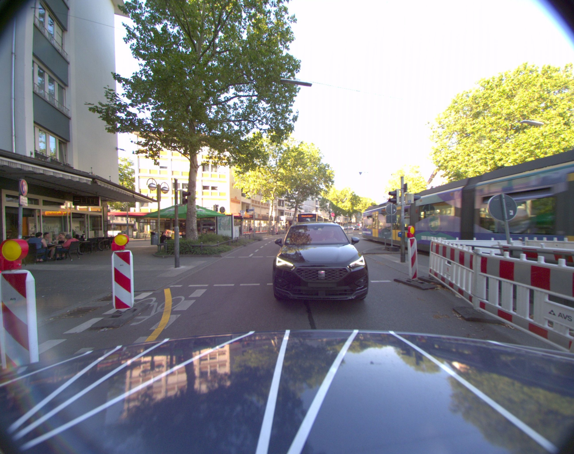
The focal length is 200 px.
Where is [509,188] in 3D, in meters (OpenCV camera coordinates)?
(6.50, -1.21, 5.91)

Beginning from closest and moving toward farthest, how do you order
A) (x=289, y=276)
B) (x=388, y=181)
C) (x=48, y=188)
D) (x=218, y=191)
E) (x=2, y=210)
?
(x=289, y=276)
(x=2, y=210)
(x=48, y=188)
(x=218, y=191)
(x=388, y=181)

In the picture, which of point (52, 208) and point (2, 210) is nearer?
point (2, 210)

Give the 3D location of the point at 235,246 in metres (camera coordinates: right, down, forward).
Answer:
(-3.72, 1.22, 14.21)

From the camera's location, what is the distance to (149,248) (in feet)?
51.0

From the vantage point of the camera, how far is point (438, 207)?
8657 mm

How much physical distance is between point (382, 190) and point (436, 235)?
58.6 meters

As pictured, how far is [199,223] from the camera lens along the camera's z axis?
1218 inches

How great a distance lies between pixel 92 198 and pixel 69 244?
239 inches

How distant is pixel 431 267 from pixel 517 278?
100 inches

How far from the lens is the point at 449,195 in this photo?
8.10m

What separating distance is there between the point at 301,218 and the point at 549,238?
19970 millimetres

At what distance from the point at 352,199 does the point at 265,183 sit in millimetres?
57394

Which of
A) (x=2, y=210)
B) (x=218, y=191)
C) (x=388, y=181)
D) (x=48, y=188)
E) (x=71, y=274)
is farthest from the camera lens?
(x=388, y=181)

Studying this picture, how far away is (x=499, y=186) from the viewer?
6171mm

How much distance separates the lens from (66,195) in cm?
1140

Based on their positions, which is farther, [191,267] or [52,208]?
[52,208]

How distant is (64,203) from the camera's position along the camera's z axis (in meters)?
11.3

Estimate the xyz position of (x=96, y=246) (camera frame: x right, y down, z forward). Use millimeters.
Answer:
(-11620, 1056, 12248)

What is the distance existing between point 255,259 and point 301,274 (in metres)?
7.10

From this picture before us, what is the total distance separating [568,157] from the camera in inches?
190

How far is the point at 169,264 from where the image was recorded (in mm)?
9083
